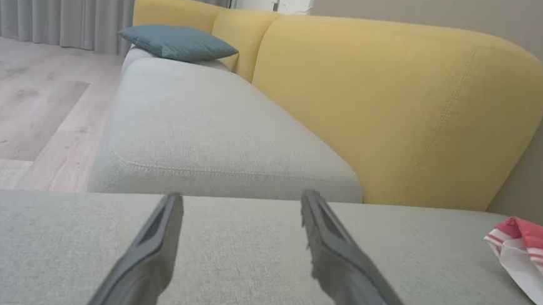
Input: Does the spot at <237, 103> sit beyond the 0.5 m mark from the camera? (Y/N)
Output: Y.
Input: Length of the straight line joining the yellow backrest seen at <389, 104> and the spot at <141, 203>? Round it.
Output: 58 cm.
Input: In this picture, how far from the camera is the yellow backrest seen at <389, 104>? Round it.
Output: 72 cm.
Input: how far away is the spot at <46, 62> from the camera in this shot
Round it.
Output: 225 cm.
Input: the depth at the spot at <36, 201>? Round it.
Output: 30 cm.
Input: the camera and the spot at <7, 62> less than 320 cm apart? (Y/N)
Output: Y.
